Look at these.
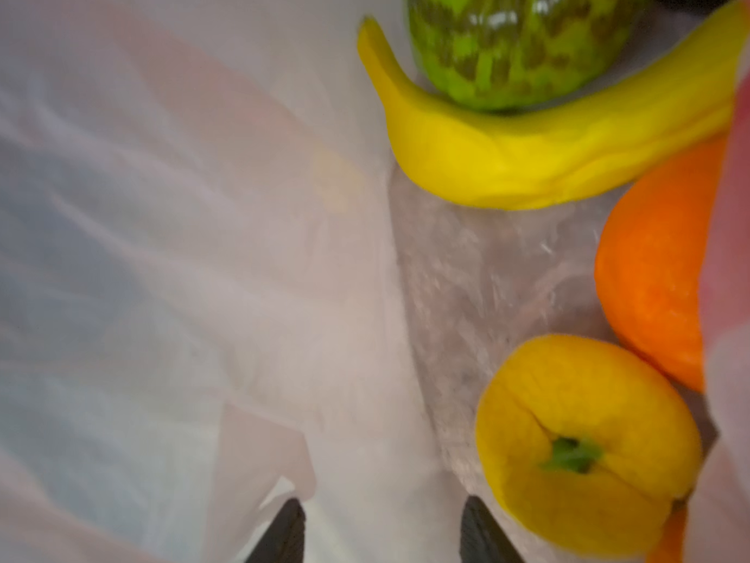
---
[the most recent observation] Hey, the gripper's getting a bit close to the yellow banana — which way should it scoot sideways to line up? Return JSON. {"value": "right"}
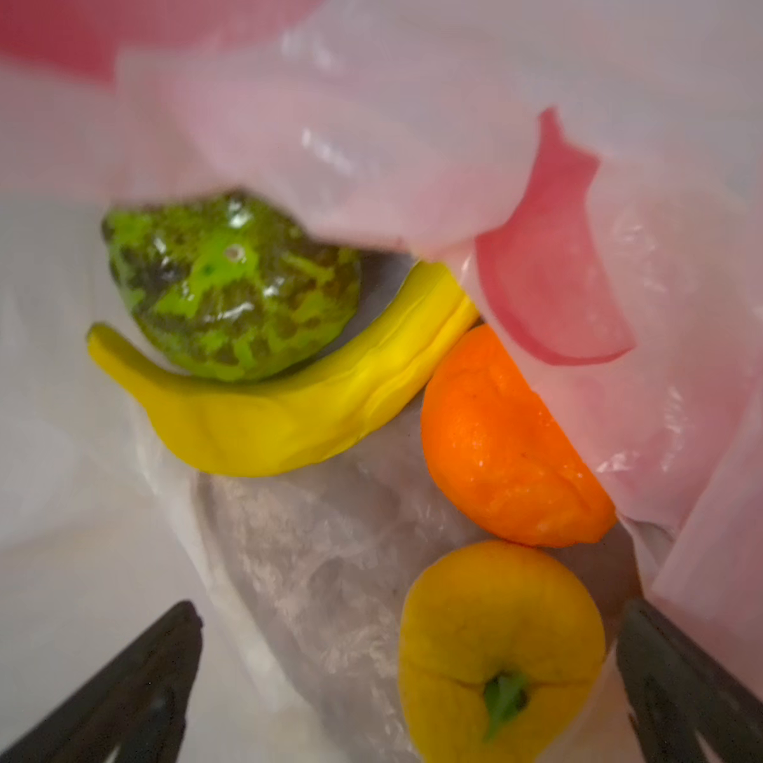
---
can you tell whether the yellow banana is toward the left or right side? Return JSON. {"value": "left"}
